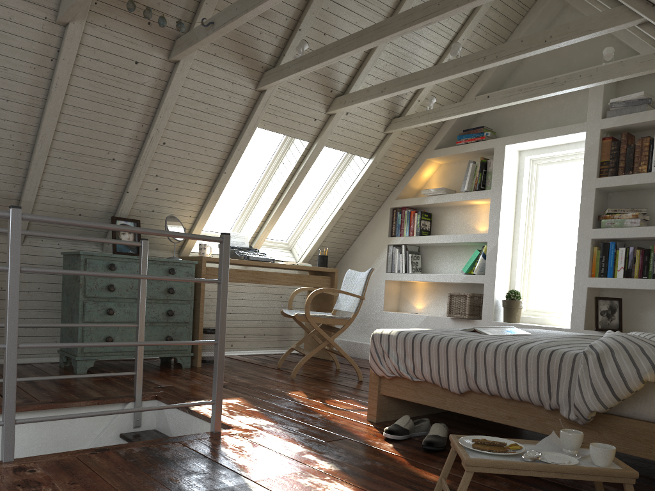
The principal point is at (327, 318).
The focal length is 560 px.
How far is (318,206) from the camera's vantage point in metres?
5.05

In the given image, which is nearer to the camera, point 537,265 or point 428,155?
point 537,265

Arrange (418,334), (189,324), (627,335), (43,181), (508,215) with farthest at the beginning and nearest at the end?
(508,215) → (189,324) → (43,181) → (418,334) → (627,335)

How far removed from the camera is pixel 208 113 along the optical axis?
11.9 ft

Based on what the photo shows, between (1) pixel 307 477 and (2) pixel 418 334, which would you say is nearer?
(1) pixel 307 477

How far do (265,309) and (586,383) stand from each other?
141 inches

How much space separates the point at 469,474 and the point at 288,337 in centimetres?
386

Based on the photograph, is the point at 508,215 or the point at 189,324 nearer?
the point at 189,324

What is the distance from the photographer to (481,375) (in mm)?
2177

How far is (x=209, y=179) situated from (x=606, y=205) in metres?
2.76

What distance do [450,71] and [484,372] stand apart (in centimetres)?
192

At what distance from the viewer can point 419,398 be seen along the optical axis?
2493mm

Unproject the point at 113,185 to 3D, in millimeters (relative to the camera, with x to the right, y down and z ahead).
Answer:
(-1423, -884, 3740)

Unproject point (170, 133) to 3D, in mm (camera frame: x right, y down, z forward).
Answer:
(-1009, -1187, 3613)

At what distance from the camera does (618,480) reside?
1.49 m

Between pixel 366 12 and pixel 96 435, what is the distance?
9.71 feet

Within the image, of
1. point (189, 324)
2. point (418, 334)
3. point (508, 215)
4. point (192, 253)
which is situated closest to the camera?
point (418, 334)

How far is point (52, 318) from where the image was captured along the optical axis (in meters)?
3.92

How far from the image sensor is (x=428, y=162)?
4.81 m

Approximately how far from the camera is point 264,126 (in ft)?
12.7

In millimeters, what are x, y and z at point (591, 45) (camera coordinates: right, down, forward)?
(1845, -1909, 3934)

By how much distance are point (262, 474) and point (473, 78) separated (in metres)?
3.71

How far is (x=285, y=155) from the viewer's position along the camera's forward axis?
4.39 metres
